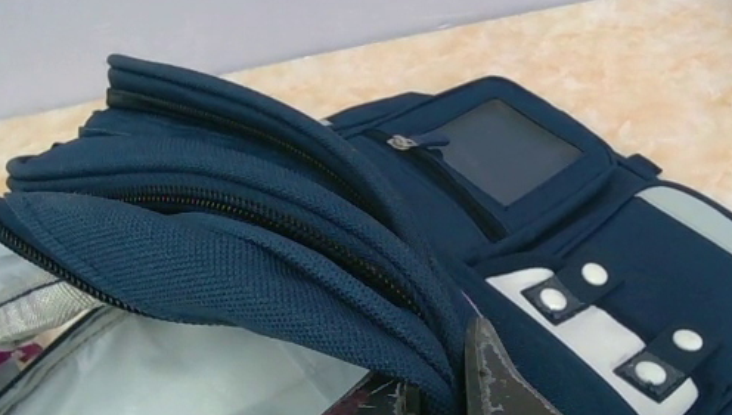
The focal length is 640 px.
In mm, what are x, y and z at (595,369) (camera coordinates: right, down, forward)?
(115, 81, 302)

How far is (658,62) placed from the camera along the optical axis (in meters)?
0.52

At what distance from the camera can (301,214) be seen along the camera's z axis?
0.12 m

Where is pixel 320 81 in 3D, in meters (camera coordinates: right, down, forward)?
(-0.037, -0.111, 0.589)

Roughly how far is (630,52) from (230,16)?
1.133 feet

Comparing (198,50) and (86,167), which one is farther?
(198,50)

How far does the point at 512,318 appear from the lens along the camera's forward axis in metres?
0.33

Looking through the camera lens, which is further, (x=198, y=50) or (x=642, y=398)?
(x=198, y=50)

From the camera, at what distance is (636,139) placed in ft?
1.55

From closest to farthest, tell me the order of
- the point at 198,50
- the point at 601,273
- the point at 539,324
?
the point at 539,324 < the point at 601,273 < the point at 198,50

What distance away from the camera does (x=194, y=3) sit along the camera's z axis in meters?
0.57

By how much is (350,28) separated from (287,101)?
8.8cm

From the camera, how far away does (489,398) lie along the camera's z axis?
0.09 metres

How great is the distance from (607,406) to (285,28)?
438mm

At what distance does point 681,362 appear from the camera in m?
0.30

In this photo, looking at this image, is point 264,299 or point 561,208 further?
point 561,208

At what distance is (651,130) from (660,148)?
0.061 feet

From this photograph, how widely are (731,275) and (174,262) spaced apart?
1.087 ft

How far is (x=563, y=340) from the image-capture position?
0.32 metres

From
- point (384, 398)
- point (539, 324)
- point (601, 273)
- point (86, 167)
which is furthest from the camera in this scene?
point (601, 273)

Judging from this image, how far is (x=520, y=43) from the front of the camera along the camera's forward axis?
1.852 ft

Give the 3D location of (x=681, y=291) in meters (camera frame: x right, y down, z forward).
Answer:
(0.179, 0.048, 0.339)

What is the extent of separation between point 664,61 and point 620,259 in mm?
239
